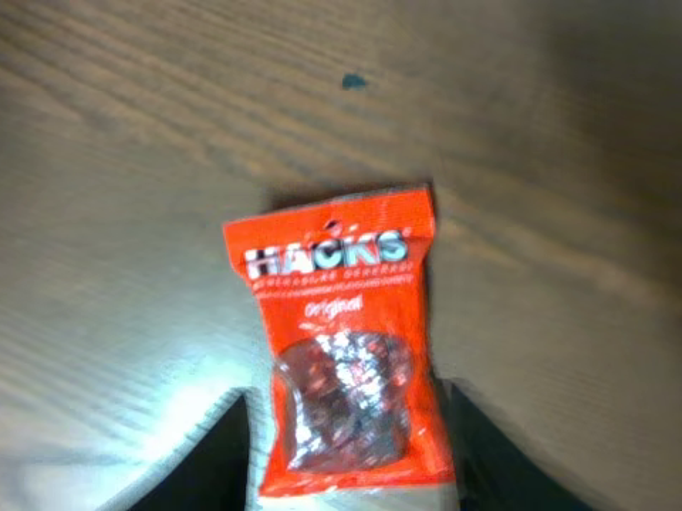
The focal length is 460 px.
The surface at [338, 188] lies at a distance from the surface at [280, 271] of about 6.5 cm.
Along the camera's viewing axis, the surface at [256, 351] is 27.6 cm out.
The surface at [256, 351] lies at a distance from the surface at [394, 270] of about 9.8 cm.
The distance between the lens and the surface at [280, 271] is 24.4 cm.
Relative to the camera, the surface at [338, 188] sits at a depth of 27.5 cm.
